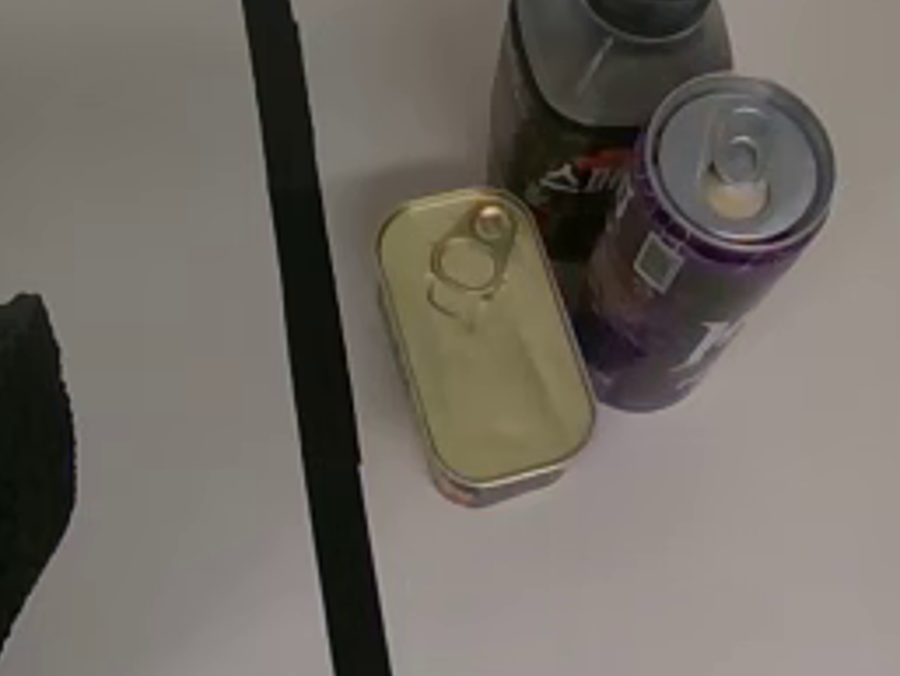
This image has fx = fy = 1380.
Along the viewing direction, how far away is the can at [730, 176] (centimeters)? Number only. 37.9
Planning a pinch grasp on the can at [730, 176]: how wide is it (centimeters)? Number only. 5.1
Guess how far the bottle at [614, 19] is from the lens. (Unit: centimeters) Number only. 39.2
